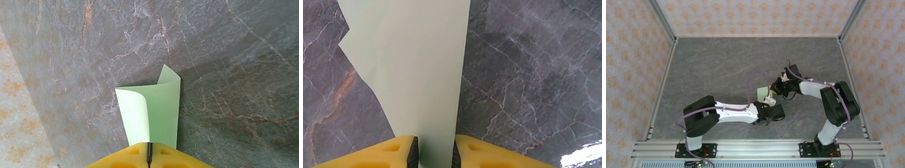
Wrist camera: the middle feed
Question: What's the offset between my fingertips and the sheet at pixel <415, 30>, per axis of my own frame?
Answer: 0.9 centimetres to the left, 3.2 centimetres up, 4.0 centimetres forward.

